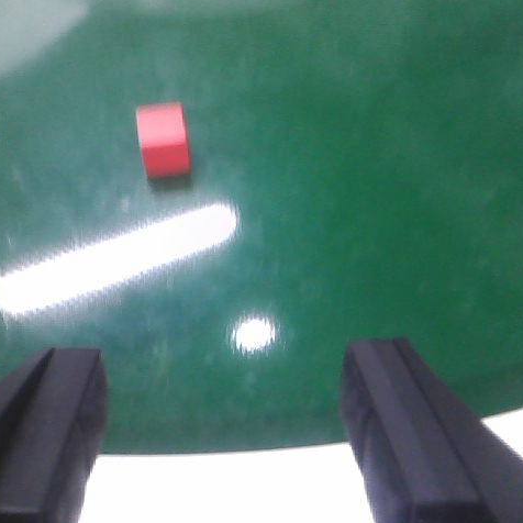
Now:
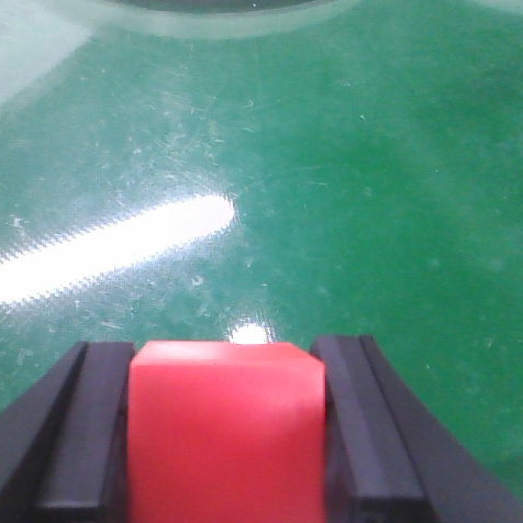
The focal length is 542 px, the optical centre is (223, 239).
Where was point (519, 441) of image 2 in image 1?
[517, 351]
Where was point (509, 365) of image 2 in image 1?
[503, 284]
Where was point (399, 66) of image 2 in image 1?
[384, 27]
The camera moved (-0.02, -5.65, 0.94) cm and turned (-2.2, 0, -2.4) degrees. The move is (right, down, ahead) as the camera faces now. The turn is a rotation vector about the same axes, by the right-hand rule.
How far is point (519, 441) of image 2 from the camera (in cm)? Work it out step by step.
In image 1: (517, 351)
Lens distortion: small
Corrected for the turn = (517, 351) rotated by (2.2, 0, 2.4) degrees = (510, 342)
Shift in y = 342 - 441 = -99 px
Pixels from centre = 342 - 239 = 103 px
Depth = (focal length * move down - pixels from centre * move ahead) / shift = (542 * (-5.65) - 103 * 0.94) / (-99) = (-3062.3 - 96.82) / (-99) = -3159.12 / (-99) = 31.9 cm
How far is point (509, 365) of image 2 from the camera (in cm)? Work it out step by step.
In image 1: (503, 284)
Lens distortion: small
Corrected for the turn = (503, 284) rotated by (2.2, 0, 2.4) degrees = (501, 275)
Shift in y = 275 - 365 = -90 px
Pixels from centre = 275 - 239 = 36 px
Depth = (focal length * move down - pixels from centre * move ahead) / shift = (542 * (-5.65) - 36 * 0.94) / (-90) = (-3062.3 - 33.84) / (-90) = -3096.14 / (-90) = 34.4 cm
